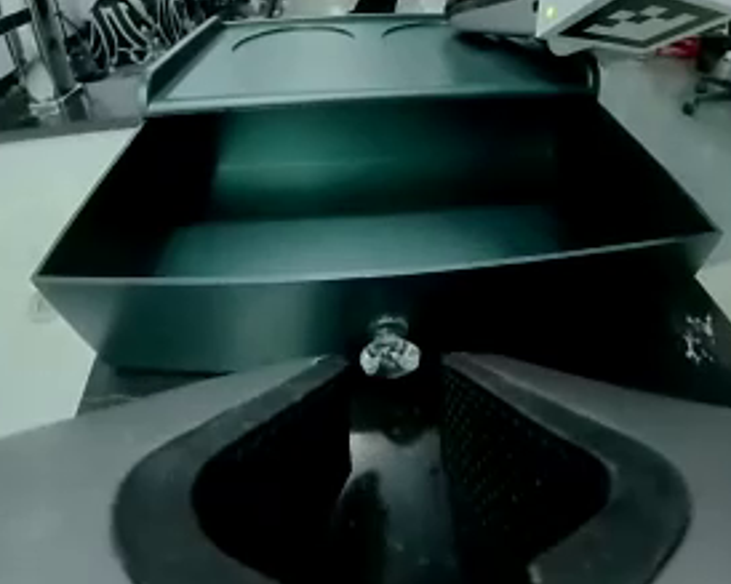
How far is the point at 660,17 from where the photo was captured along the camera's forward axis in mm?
101

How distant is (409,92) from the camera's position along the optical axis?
17.2 centimetres

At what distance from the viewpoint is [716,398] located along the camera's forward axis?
0.14m

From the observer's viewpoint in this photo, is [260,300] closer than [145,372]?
Yes

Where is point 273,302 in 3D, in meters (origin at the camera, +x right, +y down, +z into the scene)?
(-0.031, 0.004, 0.137)

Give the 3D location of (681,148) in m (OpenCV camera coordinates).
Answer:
(1.227, -0.474, 1.224)

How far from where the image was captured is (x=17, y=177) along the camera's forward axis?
28.9cm

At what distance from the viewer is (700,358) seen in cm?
15.2

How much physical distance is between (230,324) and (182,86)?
13.6 centimetres

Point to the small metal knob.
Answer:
(388, 348)

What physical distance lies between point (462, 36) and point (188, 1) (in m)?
2.46

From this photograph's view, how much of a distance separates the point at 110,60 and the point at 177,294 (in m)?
2.62

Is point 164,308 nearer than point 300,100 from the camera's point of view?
Yes

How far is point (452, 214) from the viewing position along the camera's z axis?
0.714ft

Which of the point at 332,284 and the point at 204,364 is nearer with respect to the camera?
the point at 332,284

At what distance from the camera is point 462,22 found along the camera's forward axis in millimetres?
219

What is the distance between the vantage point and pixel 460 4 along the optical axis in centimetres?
21.7

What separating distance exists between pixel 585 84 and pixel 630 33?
50 millimetres
